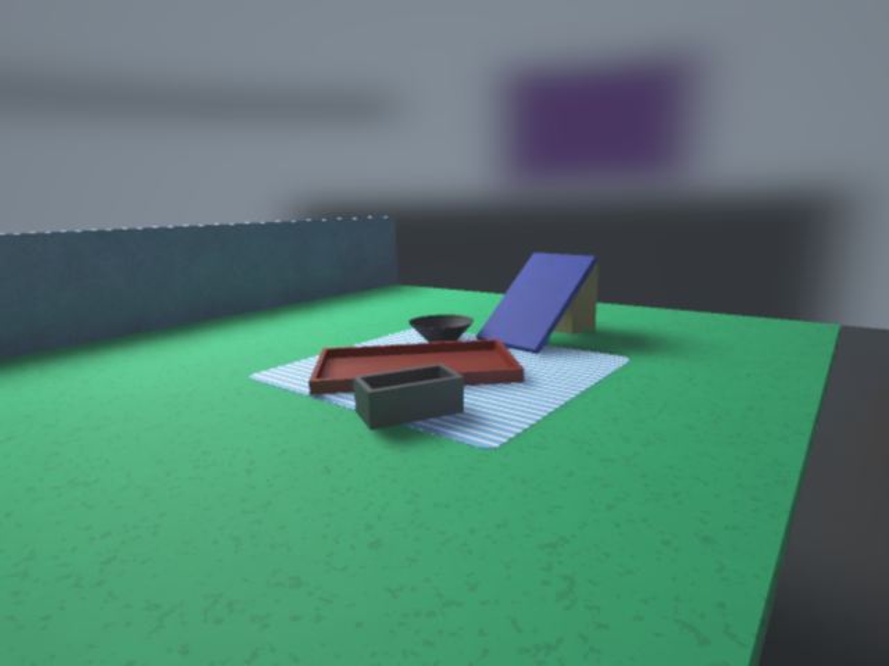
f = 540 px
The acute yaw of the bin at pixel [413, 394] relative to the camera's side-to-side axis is 24°.
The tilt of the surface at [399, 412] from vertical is 0°.
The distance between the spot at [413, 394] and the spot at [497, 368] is 22.6 cm.
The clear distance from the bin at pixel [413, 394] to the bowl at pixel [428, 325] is 23.3 cm.
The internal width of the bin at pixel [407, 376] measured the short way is 5.0 cm.
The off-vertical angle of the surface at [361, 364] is 90°.
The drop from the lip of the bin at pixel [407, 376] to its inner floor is 3.8 cm.
